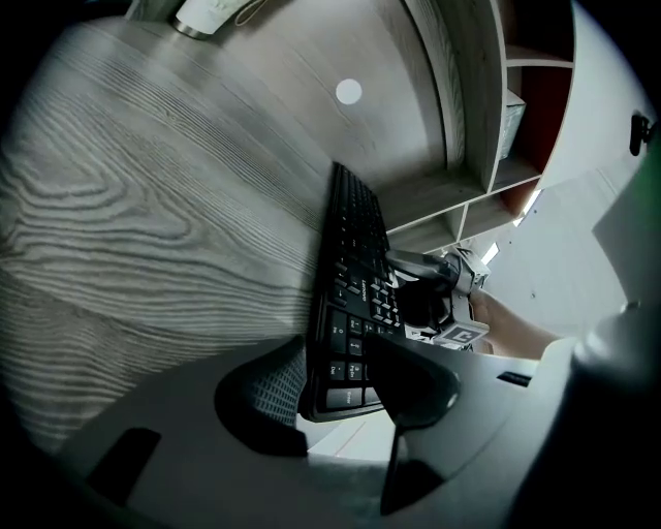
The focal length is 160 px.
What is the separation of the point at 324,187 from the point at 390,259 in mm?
145

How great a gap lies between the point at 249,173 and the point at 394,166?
381mm

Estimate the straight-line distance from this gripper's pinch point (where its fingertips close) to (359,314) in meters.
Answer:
0.03

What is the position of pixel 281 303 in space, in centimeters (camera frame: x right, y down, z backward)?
(-3.5, 2.8, -10.3)

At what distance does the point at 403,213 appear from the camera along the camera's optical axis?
39.1 cm

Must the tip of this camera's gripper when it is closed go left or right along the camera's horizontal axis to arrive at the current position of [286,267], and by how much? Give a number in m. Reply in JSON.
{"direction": "left", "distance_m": 0.043}

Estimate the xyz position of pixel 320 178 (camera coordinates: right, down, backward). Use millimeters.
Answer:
(-18, -135, -230)

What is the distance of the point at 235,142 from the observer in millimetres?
100

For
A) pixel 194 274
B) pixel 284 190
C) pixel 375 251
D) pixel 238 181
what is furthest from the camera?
pixel 375 251

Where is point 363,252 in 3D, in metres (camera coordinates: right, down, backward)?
(0.034, -0.011, -0.165)

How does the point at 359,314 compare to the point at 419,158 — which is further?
the point at 419,158

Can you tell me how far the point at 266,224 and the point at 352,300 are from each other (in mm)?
94

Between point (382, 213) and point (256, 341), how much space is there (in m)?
0.44

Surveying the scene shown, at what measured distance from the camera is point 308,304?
12.0 cm

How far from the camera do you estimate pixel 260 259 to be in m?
0.10

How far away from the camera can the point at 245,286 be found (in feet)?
0.27

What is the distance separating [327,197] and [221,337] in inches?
7.92

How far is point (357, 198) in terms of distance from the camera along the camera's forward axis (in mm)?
233

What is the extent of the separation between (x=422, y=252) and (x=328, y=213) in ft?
1.69

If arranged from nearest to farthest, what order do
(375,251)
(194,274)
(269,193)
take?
(194,274), (269,193), (375,251)

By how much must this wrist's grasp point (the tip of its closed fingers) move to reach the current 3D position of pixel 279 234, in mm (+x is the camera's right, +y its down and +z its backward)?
(-50, -77, -11)

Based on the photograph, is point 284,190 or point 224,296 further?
point 284,190

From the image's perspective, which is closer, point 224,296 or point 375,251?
point 224,296

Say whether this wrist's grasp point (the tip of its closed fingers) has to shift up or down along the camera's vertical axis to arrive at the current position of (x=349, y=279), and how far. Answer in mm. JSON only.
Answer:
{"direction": "up", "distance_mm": 38}

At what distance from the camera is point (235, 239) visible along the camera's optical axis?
0.282 feet

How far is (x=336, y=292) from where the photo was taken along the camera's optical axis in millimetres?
128

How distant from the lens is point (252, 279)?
0.292 ft
